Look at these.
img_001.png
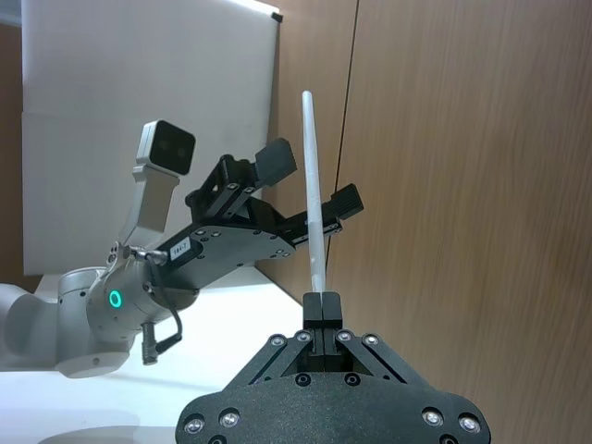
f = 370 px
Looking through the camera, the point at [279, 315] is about 27.3 inches away.
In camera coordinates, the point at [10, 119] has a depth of 26.6 inches.
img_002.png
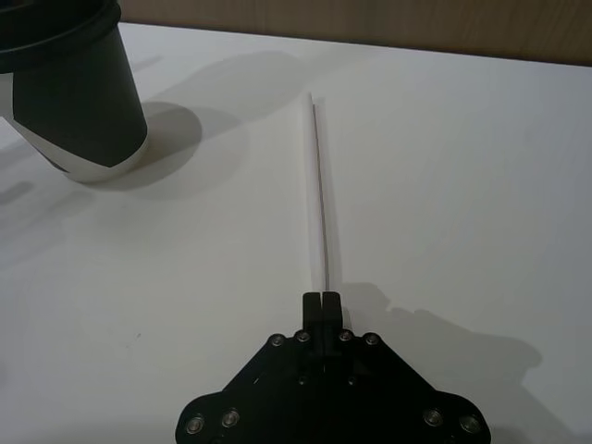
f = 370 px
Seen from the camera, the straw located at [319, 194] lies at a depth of 8.7 inches.
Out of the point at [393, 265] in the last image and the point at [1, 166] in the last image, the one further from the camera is the point at [1, 166] in the last image.
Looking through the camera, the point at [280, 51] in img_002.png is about 12.9 inches away.
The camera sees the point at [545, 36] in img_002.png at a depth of 11.4 inches.
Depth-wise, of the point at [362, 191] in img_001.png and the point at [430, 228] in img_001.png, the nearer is the point at [430, 228] in img_001.png.
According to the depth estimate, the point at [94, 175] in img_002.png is 9.0 inches from the camera.
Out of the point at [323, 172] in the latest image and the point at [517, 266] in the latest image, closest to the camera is the point at [517, 266] in the latest image.
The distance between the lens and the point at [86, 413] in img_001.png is 15.2 inches.
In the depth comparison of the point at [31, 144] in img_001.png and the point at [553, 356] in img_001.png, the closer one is the point at [553, 356] in img_001.png.
